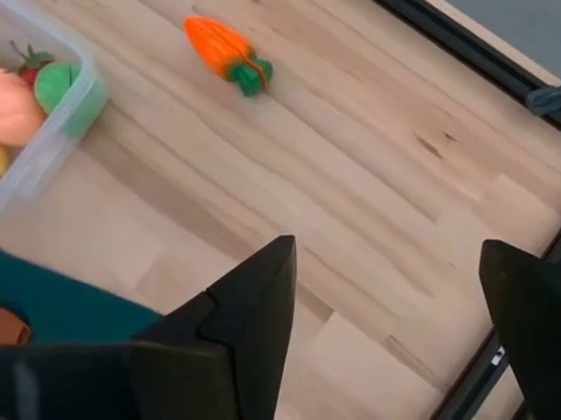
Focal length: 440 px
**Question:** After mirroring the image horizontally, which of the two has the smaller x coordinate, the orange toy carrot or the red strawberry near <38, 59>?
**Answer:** the orange toy carrot

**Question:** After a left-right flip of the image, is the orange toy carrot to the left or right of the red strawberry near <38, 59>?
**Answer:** left

